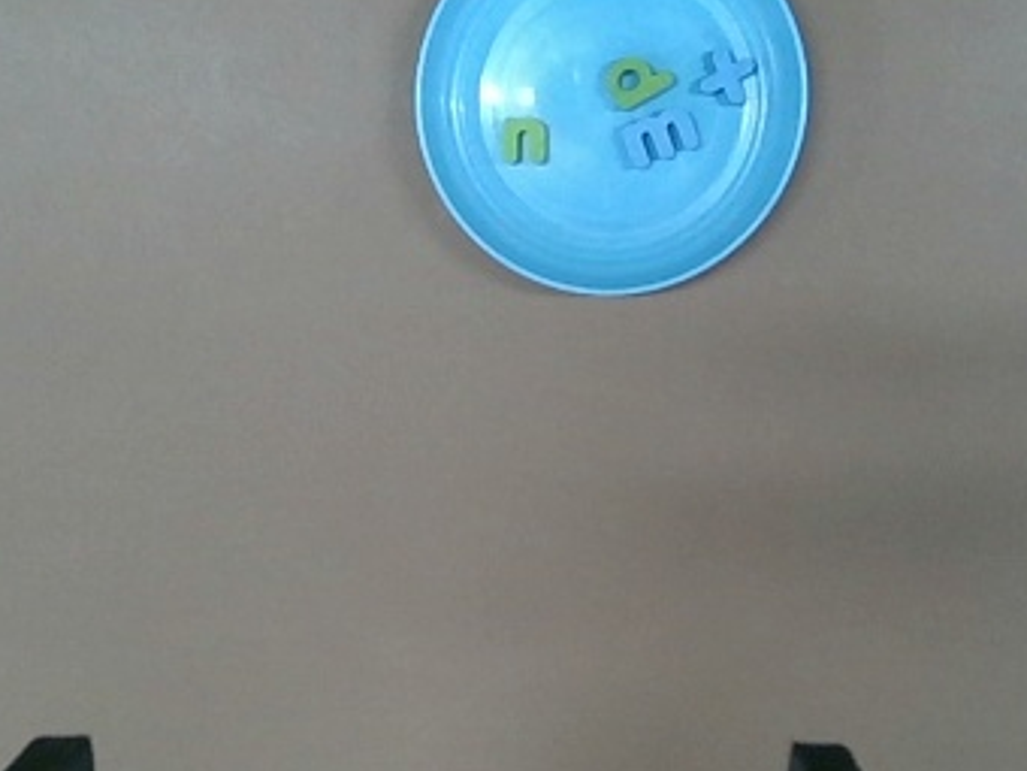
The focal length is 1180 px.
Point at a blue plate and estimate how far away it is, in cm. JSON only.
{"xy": [614, 58], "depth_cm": 60.4}
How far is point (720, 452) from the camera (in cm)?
64.4
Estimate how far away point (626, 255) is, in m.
0.613
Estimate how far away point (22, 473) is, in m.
0.658
